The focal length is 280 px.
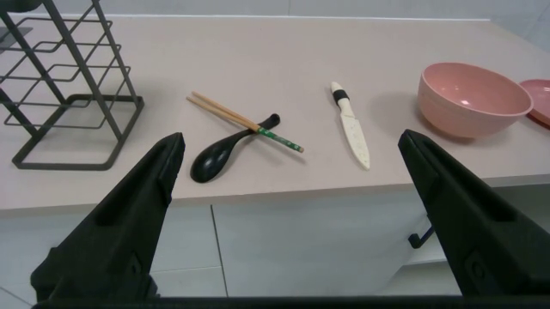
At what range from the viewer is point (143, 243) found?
8.8 centimetres

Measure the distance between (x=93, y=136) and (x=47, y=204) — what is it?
114 millimetres

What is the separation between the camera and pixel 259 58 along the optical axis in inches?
23.44

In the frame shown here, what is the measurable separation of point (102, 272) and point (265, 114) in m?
0.40

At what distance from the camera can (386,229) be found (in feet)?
1.57

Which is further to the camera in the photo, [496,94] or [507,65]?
[507,65]

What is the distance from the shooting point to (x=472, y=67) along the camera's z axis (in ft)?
1.52

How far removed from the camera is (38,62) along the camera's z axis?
0.39m

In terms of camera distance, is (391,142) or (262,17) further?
(262,17)

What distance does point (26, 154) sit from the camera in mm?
362

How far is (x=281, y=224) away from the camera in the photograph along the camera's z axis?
0.42 meters

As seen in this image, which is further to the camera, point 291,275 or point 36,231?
point 291,275

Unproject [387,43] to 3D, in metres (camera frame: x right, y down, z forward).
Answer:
(0.286, -0.288, 0.698)

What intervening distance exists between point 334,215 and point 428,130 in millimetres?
204

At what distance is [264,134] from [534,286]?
0.33 metres

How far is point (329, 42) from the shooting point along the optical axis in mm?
681

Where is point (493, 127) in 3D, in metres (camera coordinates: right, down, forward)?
(0.301, -0.042, 0.379)
